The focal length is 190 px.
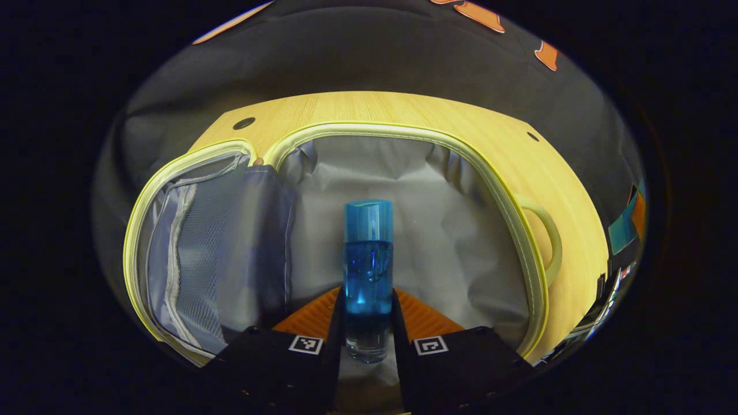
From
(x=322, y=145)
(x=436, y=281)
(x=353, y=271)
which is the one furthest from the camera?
(x=322, y=145)

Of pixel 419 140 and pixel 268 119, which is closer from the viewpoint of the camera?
pixel 419 140

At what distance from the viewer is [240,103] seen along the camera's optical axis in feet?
1.121

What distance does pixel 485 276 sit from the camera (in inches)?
5.75

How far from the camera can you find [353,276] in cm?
11.9

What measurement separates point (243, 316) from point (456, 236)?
0.207 meters

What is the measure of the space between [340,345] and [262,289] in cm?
6.7

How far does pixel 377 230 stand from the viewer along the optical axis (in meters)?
0.123

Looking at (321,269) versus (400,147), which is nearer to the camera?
(321,269)

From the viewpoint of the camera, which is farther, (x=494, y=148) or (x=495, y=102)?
(x=495, y=102)

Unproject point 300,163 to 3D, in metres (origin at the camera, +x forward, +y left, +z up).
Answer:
(0.193, 0.077, 0.061)

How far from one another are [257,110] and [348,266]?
1.645 ft

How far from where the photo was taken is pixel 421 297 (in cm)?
14.9

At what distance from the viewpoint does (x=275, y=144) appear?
15.7cm

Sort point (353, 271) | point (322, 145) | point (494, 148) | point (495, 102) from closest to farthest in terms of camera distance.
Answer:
point (353, 271) < point (322, 145) < point (494, 148) < point (495, 102)

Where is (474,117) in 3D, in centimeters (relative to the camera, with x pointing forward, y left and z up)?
(39.1, -29.8, 29.7)

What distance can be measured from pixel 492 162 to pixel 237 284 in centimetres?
40.9

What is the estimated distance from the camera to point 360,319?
0.360 feet

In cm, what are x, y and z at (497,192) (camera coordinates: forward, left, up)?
(15.4, -13.1, 2.2)

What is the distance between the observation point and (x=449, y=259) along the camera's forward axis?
0.557ft

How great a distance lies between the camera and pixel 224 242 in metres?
0.104

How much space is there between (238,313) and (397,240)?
0.517 ft

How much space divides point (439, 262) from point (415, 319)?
9.1 cm
